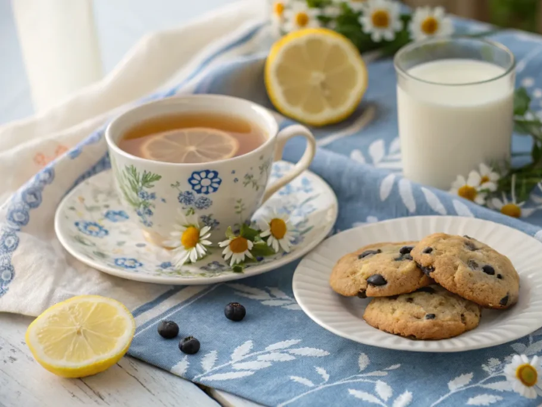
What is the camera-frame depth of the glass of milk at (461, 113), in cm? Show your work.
Opposite edges: (446, 37), (446, 190)
True span parallel to the image plane ≈ 9.0 cm
Span in pixels = 190 - 37 = 153 px
Focal length ≈ 1850 px
Depth = focal length · true span / span in pixels = 1850 · 9.0 / 153 = 108.8 cm
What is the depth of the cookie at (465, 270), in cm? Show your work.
Opposite edges: (414, 245), (518, 297)
True span parallel to the image plane ≈ 5.9 cm
Span in pixels = √((518 - 414)² + (297 - 245)²) = 116 px
Depth = focal length · true span / span in pixels = 1850 · 5.9 / 116 = 94.1 cm
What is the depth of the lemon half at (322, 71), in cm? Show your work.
Opposite edges: (264, 77), (368, 77)
True span parallel to the image plane ≈ 6.6 cm
Span in pixels = 368 - 264 = 104 px
Depth = focal length · true span / span in pixels = 1850 · 6.6 / 104 = 117.4 cm
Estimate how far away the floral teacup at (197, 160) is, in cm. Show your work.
Opposite edges: (109, 155), (314, 155)
True span parallel to the image plane ≈ 11.2 cm
Span in pixels = 314 - 109 = 205 px
Depth = focal length · true span / span in pixels = 1850 · 11.2 / 205 = 101.1 cm
